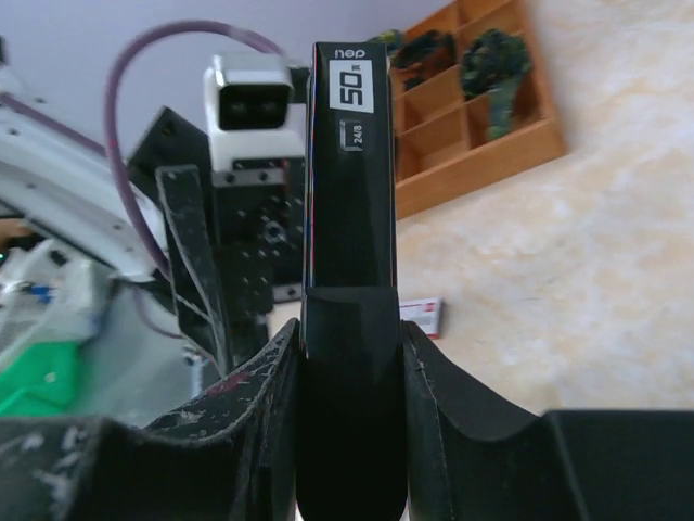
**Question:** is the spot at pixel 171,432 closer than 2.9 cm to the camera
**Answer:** no

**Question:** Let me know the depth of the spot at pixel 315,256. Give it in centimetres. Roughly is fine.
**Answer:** ~13 cm

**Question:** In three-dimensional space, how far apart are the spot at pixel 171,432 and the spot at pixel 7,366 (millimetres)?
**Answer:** ~1031 mm

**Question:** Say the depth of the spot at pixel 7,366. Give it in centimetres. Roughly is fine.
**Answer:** ~89 cm

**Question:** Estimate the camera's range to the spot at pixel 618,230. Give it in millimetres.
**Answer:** ~382 mm

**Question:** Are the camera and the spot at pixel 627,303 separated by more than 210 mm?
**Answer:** yes

